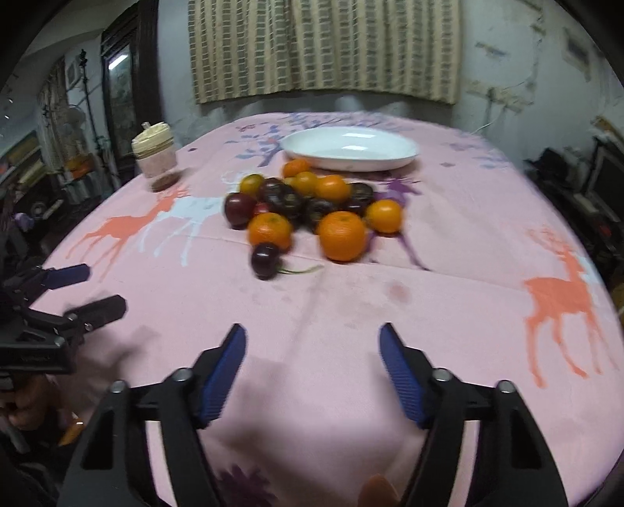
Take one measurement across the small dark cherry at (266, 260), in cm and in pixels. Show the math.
Real span: about 2.6 cm
Endpoints: (250, 262), (281, 260)
Apparent span = sqrt((281 - 250)^2 + (262 - 260)^2) = 31 px
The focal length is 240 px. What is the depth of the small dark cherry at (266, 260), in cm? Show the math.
Depth = focal length * real span / apparent span = 240 * 2.6 / 31 = 20.1 cm
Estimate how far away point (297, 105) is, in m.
1.088
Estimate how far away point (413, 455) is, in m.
0.095
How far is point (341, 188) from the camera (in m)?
0.244
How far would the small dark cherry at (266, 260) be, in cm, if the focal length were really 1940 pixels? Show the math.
Depth = focal length * real span / apparent span = 1940 * 2.6 / 31 = 162.7 cm
